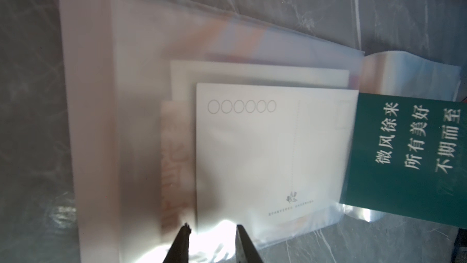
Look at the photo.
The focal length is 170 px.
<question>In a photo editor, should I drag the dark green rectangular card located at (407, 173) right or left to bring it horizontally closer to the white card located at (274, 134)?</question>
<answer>left</answer>
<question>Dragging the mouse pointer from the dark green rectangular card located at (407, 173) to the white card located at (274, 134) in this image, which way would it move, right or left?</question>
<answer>left</answer>
